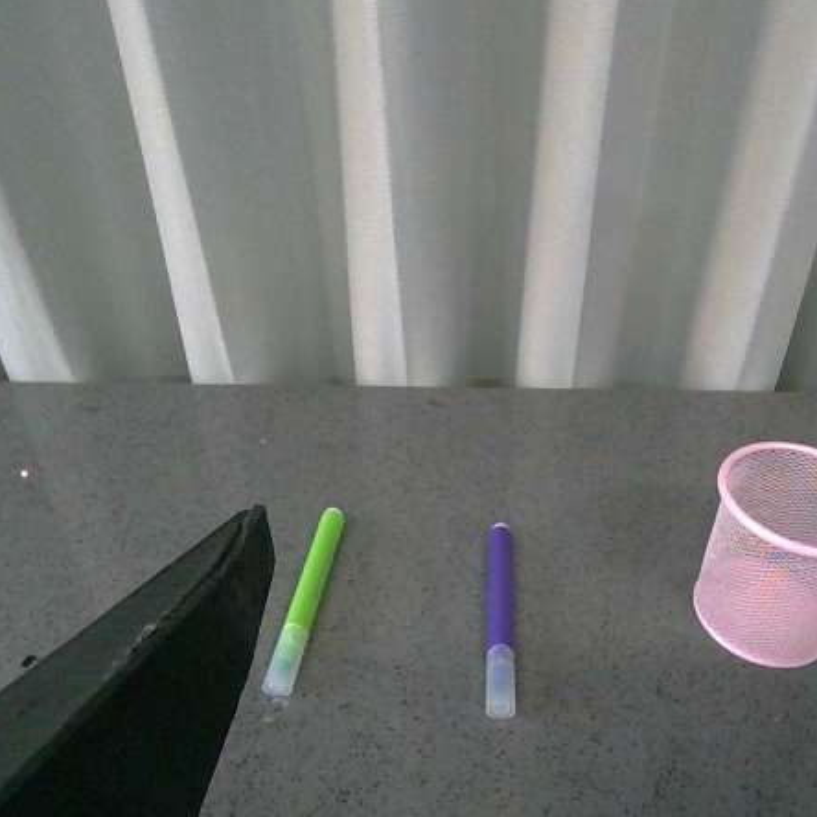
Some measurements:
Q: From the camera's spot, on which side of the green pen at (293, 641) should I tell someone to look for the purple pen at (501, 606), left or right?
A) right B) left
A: A
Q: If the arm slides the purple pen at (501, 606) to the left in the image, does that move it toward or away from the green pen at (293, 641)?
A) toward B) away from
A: A
